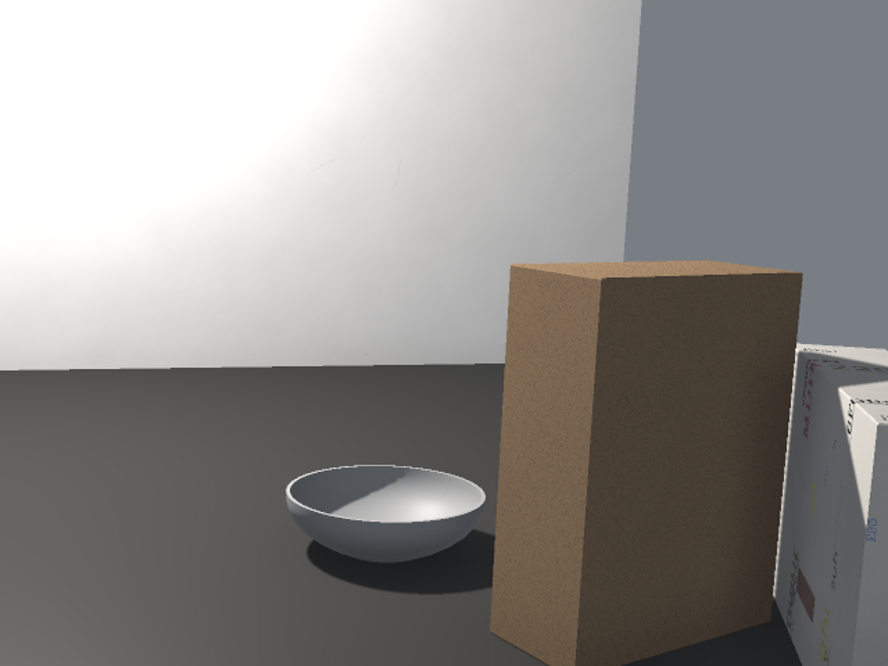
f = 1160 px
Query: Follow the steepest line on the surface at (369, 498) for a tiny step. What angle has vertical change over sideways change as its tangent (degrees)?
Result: 46 degrees
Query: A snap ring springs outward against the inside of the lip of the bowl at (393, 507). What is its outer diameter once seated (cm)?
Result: 11.6 cm
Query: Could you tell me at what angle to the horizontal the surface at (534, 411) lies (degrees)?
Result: 90 degrees
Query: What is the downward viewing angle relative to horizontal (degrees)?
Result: 9 degrees
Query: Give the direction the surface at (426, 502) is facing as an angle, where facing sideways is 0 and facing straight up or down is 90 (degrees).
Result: 44 degrees
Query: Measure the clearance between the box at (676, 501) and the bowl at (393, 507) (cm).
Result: 7.4 cm
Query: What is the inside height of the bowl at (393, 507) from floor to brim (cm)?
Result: 3.3 cm
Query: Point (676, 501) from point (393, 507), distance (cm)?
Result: 24.2 cm
